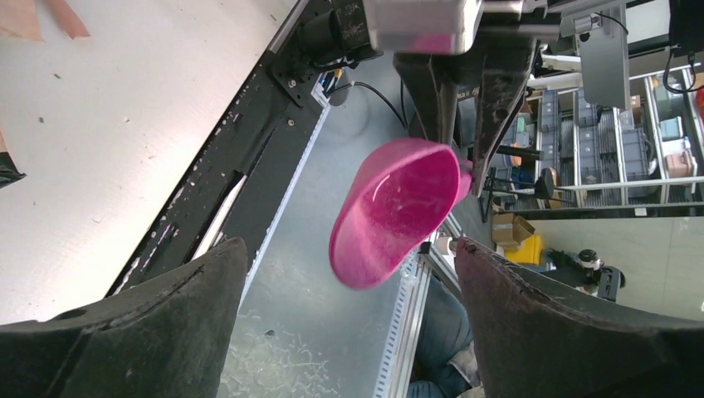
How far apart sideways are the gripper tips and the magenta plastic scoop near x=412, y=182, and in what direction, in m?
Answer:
0.033 m to the right
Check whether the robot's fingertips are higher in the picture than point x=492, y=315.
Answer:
yes
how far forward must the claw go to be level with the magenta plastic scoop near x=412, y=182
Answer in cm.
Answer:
4.8 cm
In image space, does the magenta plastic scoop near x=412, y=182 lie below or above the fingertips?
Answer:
above
